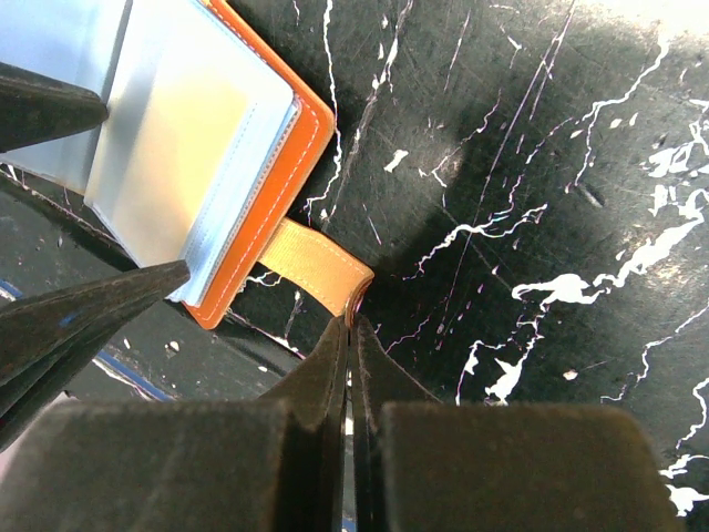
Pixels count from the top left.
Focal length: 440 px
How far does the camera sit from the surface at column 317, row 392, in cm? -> ~8.3 centimetres
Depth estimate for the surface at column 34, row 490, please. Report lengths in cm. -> ~2.9 centimetres
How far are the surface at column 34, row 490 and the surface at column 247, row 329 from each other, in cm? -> ~16.6 centimetres
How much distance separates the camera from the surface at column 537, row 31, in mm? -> ~105 millimetres
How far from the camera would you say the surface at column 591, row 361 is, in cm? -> ~13.2 centimetres
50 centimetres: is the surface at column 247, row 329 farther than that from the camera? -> no
